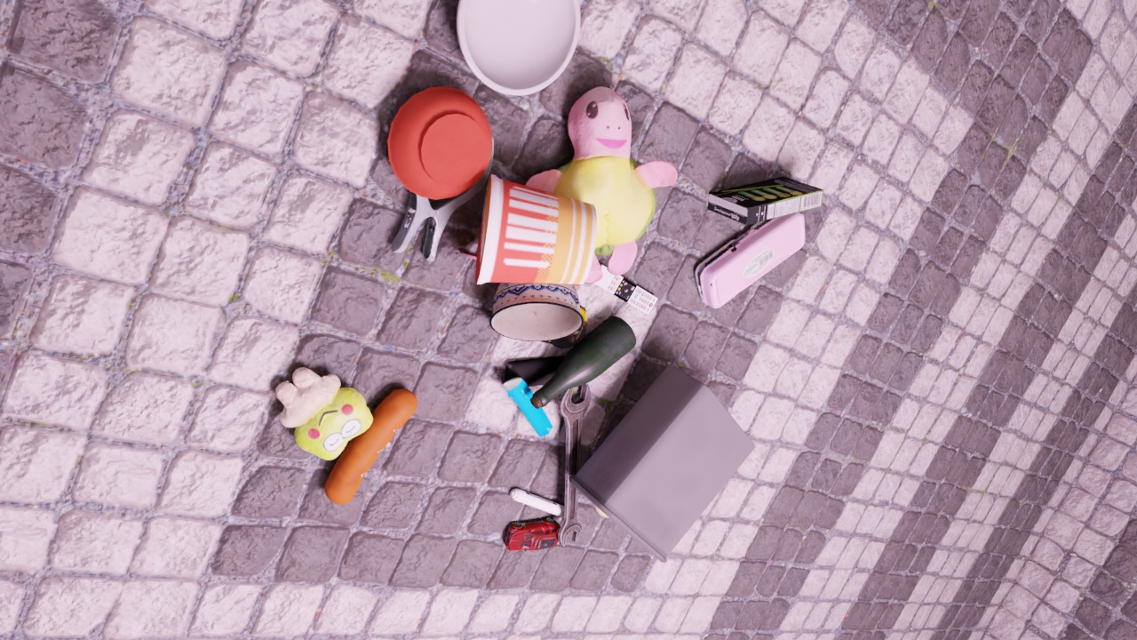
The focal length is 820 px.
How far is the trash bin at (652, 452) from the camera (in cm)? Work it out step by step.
Edges: (717, 397), (614, 520)
Physical size parallel to the image plane ≈ 23.1 cm
Size in pixels = √((717 − 614)² + (520 − 397)²) = 160 px
Distance from the camera = focal length × physical size / size in pixels = 820 × 23.1 / 160 = 118.4 cm
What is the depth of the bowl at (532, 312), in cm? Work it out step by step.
Edges: (491, 306), (587, 319)
Physical size parallel to the image plane ≈ 12.0 cm
Size in pixels = √((587 − 491)² + (319 − 306)²) = 97 px
Distance from the camera = focal length × physical size / size in pixels = 820 × 12.0 / 97 = 101.4 cm
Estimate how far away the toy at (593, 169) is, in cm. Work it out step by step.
Edges: (595, 87), (623, 274)
Physical size parallel to the image plane ≈ 23.2 cm
Size in pixels = √((623 − 595)² + (274 − 87)²) = 189 px
Distance from the camera = focal length × physical size / size in pixels = 820 × 23.2 / 189 = 100.7 cm
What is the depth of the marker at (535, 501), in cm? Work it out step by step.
Edges: (509, 491), (562, 511)
Physical size parallel to the image plane ≈ 8.5 cm
Size in pixels = √((562 − 509)² + (511 − 491)²) = 57 px
Distance from the camera = focal length × physical size / size in pixels = 820 × 8.5 / 57 = 122.3 cm
